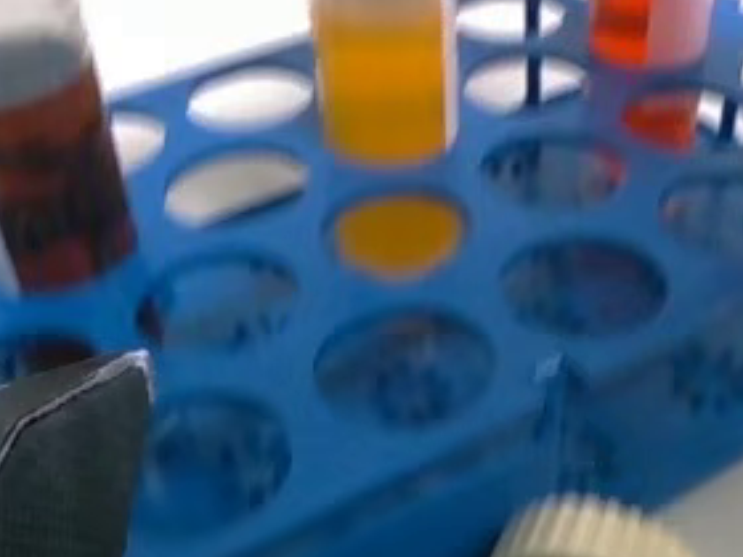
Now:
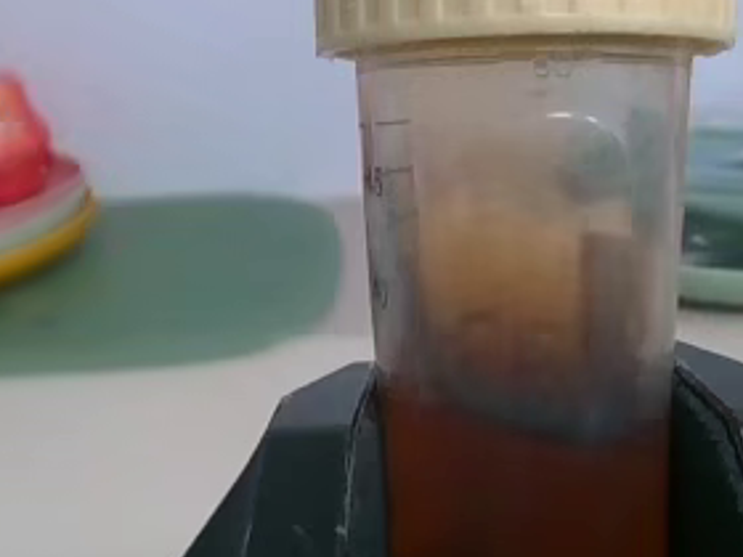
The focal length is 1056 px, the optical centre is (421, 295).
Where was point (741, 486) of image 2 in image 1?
on the gripper
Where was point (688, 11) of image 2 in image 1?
moved
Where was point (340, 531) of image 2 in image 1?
on the gripper
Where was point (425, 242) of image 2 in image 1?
moved
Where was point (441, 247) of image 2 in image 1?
moved
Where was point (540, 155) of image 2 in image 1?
moved
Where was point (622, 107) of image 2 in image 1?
moved
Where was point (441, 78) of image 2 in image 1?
moved
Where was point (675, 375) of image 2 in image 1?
on the gripper
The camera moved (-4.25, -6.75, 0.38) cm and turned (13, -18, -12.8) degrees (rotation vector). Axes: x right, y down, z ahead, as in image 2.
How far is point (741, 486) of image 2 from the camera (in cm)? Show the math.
Match in image 1: it moves with the camera, so can't triangulate
Depth ≈ 7.2 cm
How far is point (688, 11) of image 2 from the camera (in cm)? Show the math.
Match in image 1: it moved, so can't triangulate
Depth ≈ 7.6 cm
